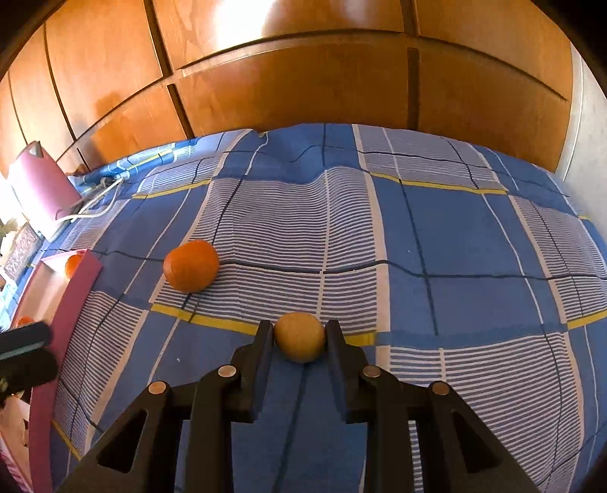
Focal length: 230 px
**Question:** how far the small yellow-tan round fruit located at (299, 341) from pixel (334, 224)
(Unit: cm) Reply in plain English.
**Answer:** The vector from the small yellow-tan round fruit located at (299, 341) to pixel (334, 224) has a length of 10.0 cm.

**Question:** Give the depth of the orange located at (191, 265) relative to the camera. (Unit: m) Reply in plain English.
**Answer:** The z-distance from the camera to the orange located at (191, 265) is 0.143 m.

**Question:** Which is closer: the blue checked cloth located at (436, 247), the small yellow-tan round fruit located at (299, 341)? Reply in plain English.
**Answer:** The blue checked cloth located at (436, 247) and the small yellow-tan round fruit located at (299, 341) differ in depth, and the closer of them is the small yellow-tan round fruit.

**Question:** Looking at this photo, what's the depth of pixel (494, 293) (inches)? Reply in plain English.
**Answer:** From the lens, pixel (494, 293) is about 4.7 in away.

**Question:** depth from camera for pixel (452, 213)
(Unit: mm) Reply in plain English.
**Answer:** Pixel (452, 213) appears at a camera distance of 170 mm.

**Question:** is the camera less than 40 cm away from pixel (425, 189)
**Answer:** yes

